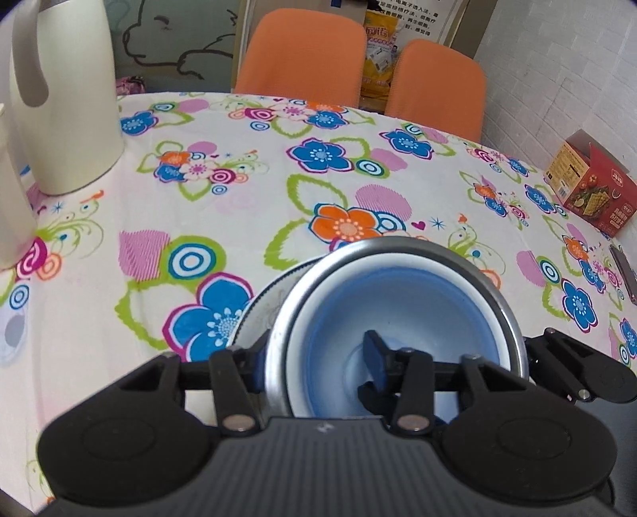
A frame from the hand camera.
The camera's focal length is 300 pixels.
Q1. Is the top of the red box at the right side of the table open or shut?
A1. Open

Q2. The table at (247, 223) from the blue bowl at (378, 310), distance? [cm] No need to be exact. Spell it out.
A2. fifteen centimetres

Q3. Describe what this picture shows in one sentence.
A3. A black gripper is at a stack of bowls on a table with a floral cloth, with a white jug on the left, a red box on the right and two orange chairs behind.

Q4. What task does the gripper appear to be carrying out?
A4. It seems to be picking up or placing bowls on a table.

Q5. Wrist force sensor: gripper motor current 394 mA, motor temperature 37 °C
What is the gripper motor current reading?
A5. 394 mA

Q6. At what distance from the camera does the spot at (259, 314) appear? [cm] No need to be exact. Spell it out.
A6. fifteen centimetres

